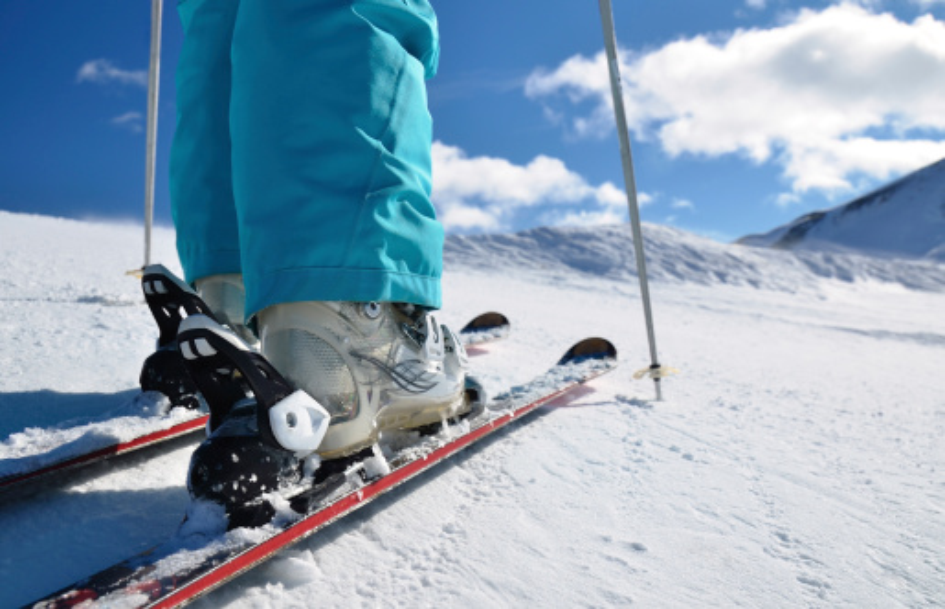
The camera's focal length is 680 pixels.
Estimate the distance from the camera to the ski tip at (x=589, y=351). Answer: The depth is 145.1 centimetres.
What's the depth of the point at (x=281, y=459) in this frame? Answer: Roughly 59.4 centimetres from the viewpoint.
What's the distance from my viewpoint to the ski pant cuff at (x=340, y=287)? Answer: The camera is 61.7 centimetres from the ski pant cuff at (x=340, y=287).
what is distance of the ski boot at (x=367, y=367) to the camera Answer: Close to 67.2 centimetres.
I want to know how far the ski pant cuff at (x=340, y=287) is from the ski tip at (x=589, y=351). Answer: Close to 92.0 centimetres.
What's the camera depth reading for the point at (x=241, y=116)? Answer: About 63.8 centimetres from the camera.
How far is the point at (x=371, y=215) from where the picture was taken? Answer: Estimated at 62.1 centimetres.
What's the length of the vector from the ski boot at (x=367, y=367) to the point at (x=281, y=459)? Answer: I get 12.4 centimetres.
